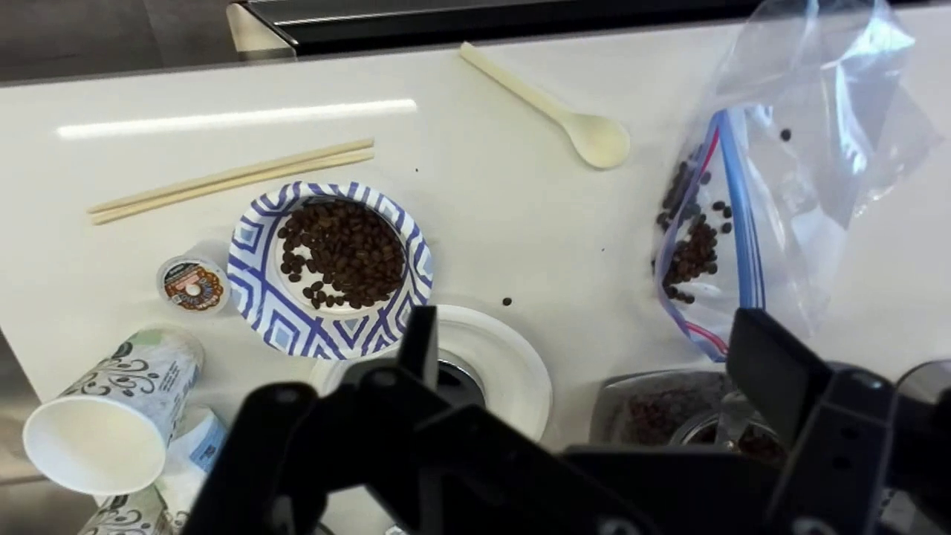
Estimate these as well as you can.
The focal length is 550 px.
Q: Determine whether the bowl at pixel (342, 333) is narrower than 30 centimetres.
A: Yes
B: No
A: A
Q: whats closer to the camera the spoon at pixel (599, 136) or the white plate at pixel (500, 355)
A: the white plate
B: the spoon
A: B
